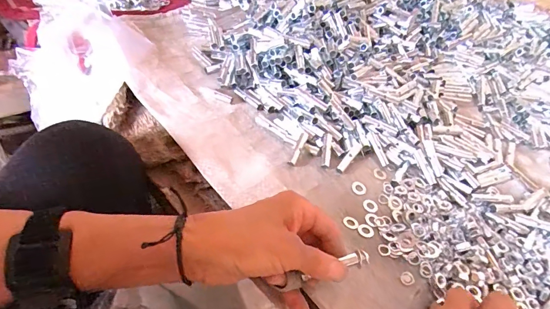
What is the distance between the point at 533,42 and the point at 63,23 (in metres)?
0.70

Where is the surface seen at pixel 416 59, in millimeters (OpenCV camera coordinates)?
(221, -150, 548)

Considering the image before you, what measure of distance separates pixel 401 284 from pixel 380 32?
40.6 cm

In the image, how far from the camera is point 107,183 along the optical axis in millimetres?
377

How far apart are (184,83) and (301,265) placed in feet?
0.97

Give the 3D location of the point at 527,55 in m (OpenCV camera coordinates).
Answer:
(0.393, -0.154, 0.546)

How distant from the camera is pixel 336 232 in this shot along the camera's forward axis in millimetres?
282

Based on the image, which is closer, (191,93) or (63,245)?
(63,245)

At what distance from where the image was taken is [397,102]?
0.44m

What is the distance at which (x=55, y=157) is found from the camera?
341 mm

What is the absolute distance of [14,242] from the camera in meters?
0.22

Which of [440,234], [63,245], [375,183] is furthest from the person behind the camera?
[375,183]

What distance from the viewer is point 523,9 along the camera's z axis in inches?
23.36

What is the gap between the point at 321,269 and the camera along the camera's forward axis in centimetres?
26.3

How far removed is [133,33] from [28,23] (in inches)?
9.74

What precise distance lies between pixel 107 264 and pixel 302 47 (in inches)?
13.72

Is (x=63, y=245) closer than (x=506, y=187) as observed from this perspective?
Yes

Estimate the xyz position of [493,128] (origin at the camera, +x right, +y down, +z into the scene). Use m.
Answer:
(0.289, -0.035, 0.463)

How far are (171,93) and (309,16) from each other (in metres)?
0.22

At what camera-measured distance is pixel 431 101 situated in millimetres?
457

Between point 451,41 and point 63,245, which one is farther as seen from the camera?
point 451,41

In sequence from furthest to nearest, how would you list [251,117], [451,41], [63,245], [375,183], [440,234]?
[451,41] → [251,117] → [375,183] → [440,234] → [63,245]

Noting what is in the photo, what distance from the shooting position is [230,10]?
528mm
